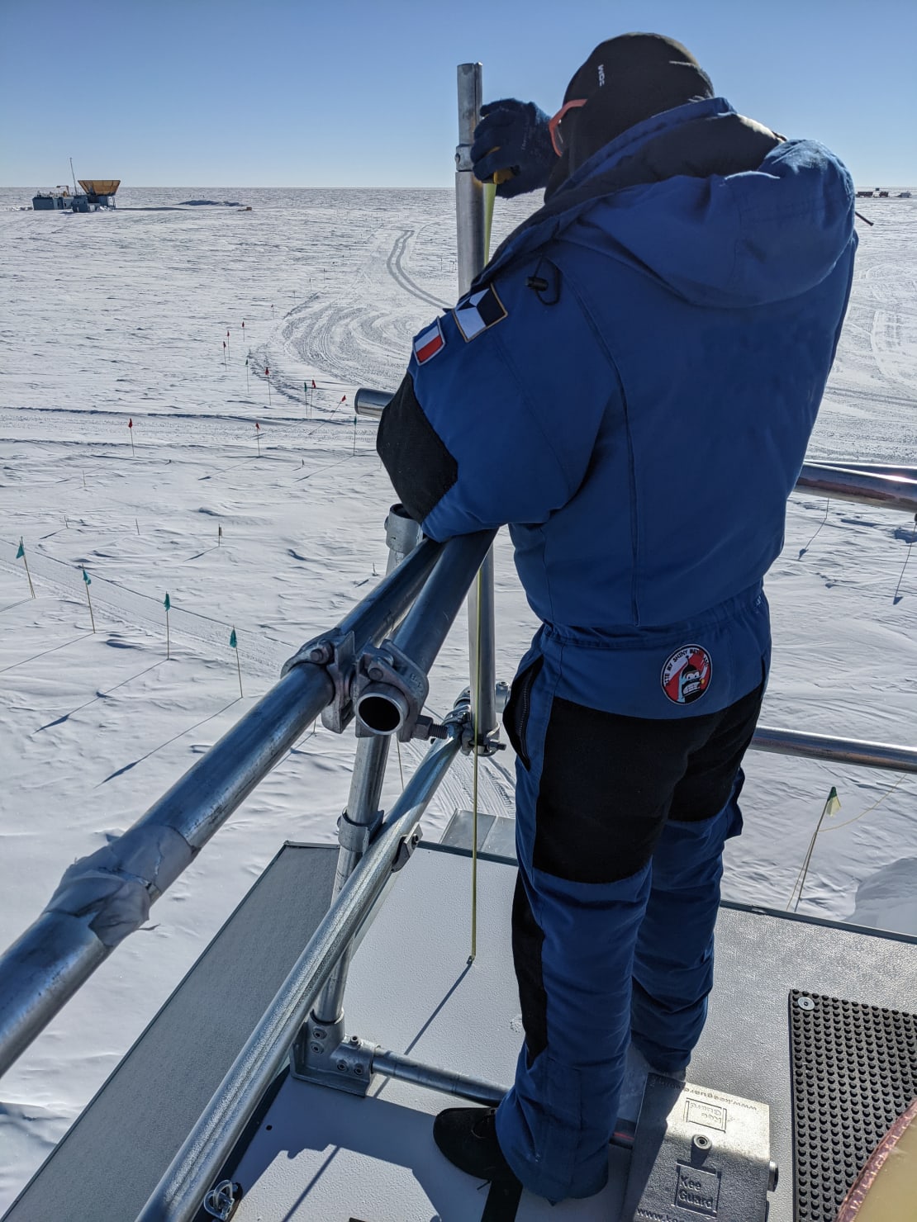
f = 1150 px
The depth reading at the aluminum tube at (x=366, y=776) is 7 ft.
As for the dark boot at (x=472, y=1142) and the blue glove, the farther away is the dark boot.
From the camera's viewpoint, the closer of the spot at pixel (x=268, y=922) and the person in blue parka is the person in blue parka.
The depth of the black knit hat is 6 ft.
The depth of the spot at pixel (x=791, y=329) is 5 ft.
